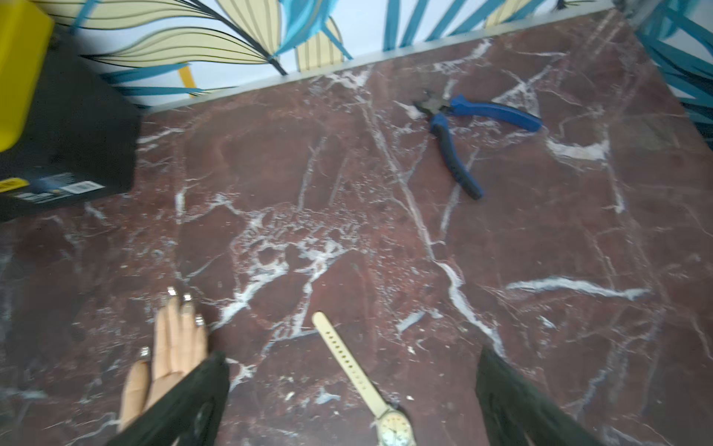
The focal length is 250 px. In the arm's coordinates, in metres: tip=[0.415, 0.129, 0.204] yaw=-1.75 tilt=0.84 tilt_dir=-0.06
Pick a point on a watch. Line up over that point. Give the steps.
Watch: pixel (394, 431)
Spot straight below the gripper: (374, 338)
Gap right in the image ≈ 0.018 m
Gap up in the image ≈ -0.076 m
Image right, in the arm's axes = (cos(yaw), sin(yaw)) = (cos(-1.75), sin(-1.75)) = (-0.178, -0.984)
Image up, in the arm's axes = (-sin(yaw), cos(yaw)) = (0.984, -0.178)
Move = gap right · image right + gap up · image up = 0.018 · (-0.178, -0.984) + (-0.076) · (0.984, -0.178) = (-0.078, -0.004) m
Goal = tip + move = (0.415, 0.129) + (-0.078, -0.004) = (0.337, 0.125) m
Distance to move = √((-0.078)² + (-0.004)²) = 0.078 m
Lined up before the move (within 0.02 m)? 0.078 ≥ 0.02, so no
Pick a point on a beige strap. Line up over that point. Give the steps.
Beige strap: pixel (340, 352)
Spot straight below the gripper: (374, 338)
Gap right in the image ≈ -0.036 m
Gap up in the image ≈ -0.014 m
Image right, in the arm's axes = (cos(yaw), sin(yaw)) = (cos(-1.75), sin(-1.75)) = (-0.178, -0.984)
Image up, in the arm's axes = (-sin(yaw), cos(yaw)) = (0.984, -0.178)
Move = gap right · image right + gap up · image up = -0.036 · (-0.178, -0.984) + (-0.014) · (0.984, -0.178) = (-0.007, 0.038) m
Goal = tip + move = (0.415, 0.129) + (-0.007, 0.038) = (0.408, 0.167) m
Distance to move = √((-0.007)² + 0.038²) = 0.039 m
Lined up before the move (within 0.02 m)? 0.039 ≥ 0.02, so no
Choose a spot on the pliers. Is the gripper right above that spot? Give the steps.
Pliers: pixel (436, 106)
Spot straight below the gripper: (374, 338)
Gap right in the image ≈ 0.087 m
Gap up in the image ≈ 0.256 m
Image right, in the arm's axes = (cos(yaw), sin(yaw)) = (cos(-1.75), sin(-1.75)) = (-0.178, -0.984)
Image up, in the arm's axes = (-sin(yaw), cos(yaw)) = (0.984, -0.178)
Move = gap right · image right + gap up · image up = 0.087 · (-0.178, -0.984) + 0.256 · (0.984, -0.178) = (0.236, -0.131) m
Goal = tip + move = (0.415, 0.129) + (0.236, -0.131) = (0.651, -0.002) m
Distance to move = √(0.236² + (-0.131)²) = 0.270 m
Lined up (within 0.02 m)? 0.270 ≥ 0.02, so no
